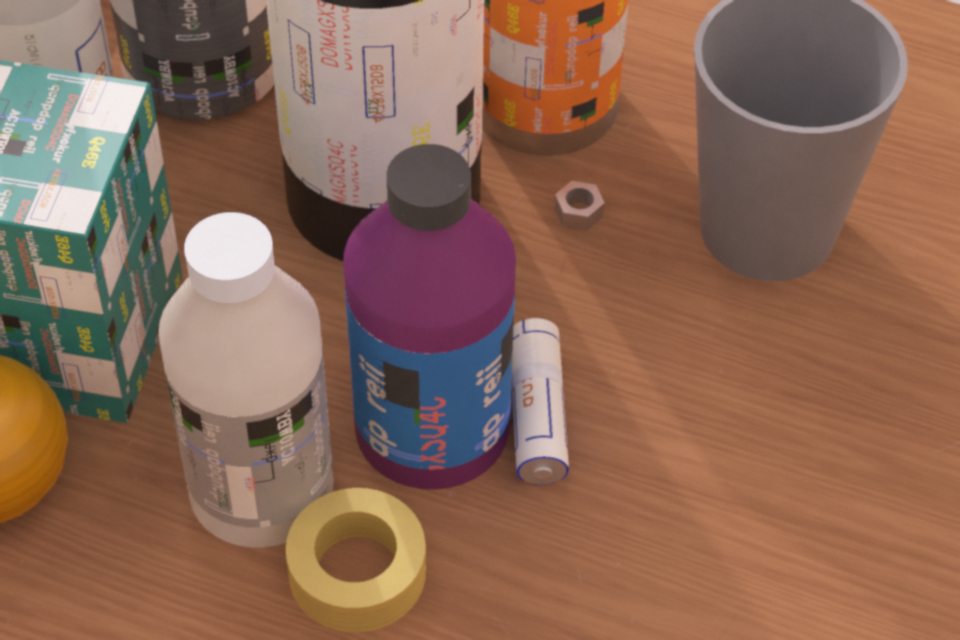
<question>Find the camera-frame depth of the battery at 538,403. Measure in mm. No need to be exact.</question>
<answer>819 mm</answer>
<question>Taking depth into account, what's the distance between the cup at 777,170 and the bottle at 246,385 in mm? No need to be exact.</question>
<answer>241 mm</answer>
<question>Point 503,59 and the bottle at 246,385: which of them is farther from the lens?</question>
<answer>point 503,59</answer>
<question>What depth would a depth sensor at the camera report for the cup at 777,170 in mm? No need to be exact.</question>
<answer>816 mm</answer>
